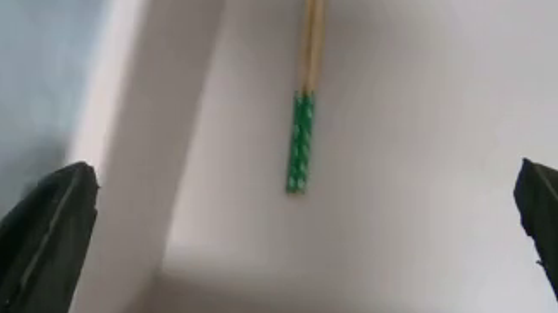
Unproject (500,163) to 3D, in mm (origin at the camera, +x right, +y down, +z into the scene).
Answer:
(163, 6, 413)

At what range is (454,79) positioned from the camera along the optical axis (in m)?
0.43

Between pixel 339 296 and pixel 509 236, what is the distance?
12.8 centimetres

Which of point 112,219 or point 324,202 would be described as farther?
point 324,202

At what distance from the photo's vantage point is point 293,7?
17.23 inches

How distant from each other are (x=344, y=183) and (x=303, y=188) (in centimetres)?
3.1

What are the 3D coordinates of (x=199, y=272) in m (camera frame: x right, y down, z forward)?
(-0.059, 0.087, 0.408)

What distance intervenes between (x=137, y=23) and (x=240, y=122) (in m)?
0.15

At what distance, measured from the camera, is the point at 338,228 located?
16.21 inches

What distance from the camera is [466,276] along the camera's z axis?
0.40m

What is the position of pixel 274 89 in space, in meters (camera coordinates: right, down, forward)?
(-0.003, -0.050, 0.431)

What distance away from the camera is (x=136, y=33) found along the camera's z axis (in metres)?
0.28

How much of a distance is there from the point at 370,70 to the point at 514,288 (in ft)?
0.62

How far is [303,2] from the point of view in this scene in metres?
0.44

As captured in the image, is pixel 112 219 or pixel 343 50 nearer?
pixel 112 219

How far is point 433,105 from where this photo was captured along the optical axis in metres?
0.43

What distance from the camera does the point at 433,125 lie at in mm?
423

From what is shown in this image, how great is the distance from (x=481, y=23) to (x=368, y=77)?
0.307 ft

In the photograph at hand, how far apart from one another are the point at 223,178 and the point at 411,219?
0.467 feet

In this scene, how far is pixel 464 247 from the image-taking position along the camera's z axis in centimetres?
40.2
